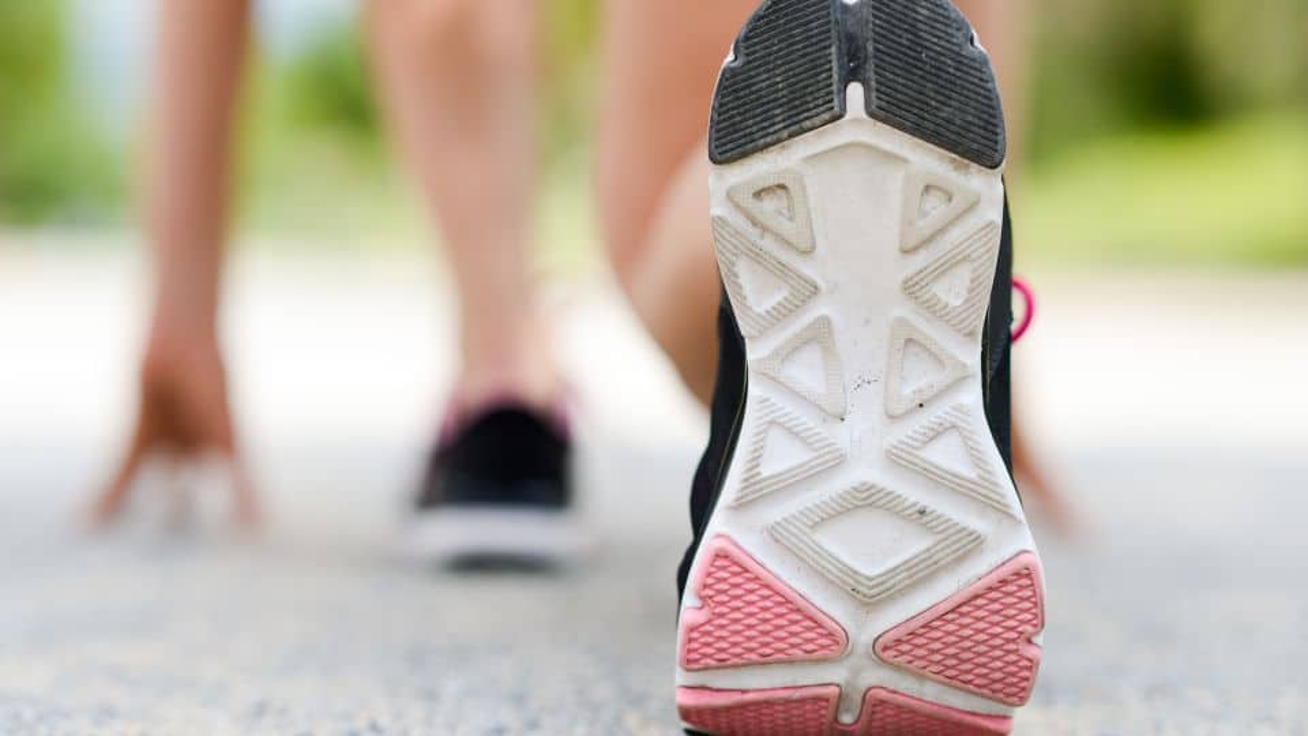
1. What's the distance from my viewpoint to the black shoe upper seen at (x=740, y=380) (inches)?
30.8
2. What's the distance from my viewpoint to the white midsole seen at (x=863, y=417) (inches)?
29.5
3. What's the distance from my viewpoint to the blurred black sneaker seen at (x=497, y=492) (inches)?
44.7
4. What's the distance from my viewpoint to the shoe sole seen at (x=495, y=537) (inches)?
44.6
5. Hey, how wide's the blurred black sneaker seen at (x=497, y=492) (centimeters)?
8.9
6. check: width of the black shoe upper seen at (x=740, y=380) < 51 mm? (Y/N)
N
